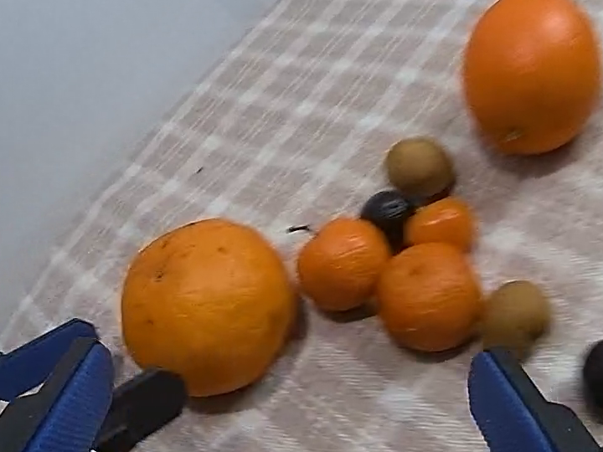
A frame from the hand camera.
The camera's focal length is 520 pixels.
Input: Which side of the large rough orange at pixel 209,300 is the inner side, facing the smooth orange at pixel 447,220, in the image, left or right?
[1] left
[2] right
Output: [2] right
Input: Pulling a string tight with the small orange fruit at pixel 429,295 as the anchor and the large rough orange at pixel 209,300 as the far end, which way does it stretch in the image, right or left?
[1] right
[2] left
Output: [2] left
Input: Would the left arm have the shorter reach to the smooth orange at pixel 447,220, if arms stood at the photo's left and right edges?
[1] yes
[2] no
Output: [2] no
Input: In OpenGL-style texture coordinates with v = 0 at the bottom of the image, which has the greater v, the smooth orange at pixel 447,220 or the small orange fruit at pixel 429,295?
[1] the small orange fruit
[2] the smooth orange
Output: [2] the smooth orange
